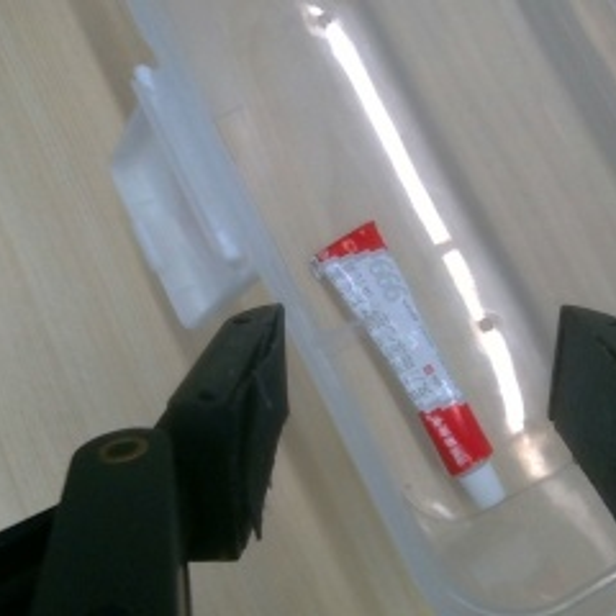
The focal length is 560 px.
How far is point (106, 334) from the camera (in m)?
0.243
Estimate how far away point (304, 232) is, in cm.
25.2
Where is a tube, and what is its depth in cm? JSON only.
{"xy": [355, 265], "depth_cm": 23.8}
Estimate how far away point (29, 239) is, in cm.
24.7
